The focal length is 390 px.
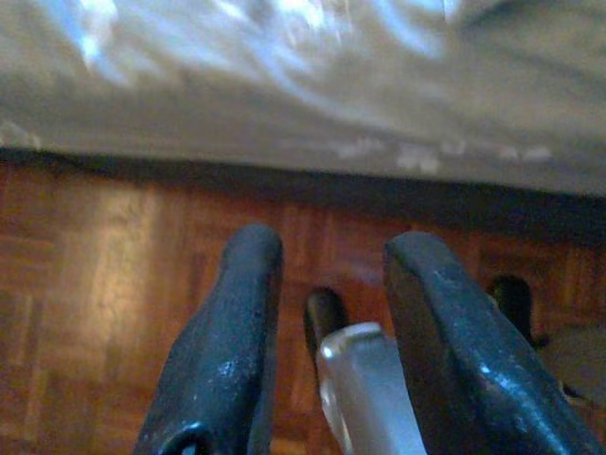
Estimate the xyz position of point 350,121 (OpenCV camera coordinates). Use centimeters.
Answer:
(3.2, -7.2, 26.3)

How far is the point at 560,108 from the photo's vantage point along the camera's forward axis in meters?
0.236

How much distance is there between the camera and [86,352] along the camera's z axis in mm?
670

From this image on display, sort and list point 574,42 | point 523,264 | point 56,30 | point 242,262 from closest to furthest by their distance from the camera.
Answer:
point 242,262
point 574,42
point 56,30
point 523,264

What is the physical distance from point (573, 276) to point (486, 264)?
0.482 ft

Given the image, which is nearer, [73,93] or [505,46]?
[505,46]

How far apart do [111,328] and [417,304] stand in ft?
2.350

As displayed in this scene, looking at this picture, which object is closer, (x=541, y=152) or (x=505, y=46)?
(x=505, y=46)

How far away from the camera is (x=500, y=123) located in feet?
0.821

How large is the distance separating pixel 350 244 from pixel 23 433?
0.674 m

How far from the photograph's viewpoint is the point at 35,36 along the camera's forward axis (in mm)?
250

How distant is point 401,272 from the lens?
0.290 feet

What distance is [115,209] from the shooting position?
0.679 m

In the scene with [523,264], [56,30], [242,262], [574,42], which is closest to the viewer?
[242,262]

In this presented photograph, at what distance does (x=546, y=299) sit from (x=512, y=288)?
0.068 m

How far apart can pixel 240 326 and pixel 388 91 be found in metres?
0.219

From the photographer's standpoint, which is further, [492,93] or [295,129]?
[295,129]

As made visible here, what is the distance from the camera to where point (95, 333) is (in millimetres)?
672

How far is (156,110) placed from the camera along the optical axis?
0.283 metres

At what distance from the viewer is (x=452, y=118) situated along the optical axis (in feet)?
0.828

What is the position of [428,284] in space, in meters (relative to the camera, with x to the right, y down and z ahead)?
(0.024, 0.011, 0.073)

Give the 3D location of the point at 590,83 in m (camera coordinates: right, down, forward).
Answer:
(0.171, -0.085, 0.224)

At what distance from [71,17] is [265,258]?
0.843 feet
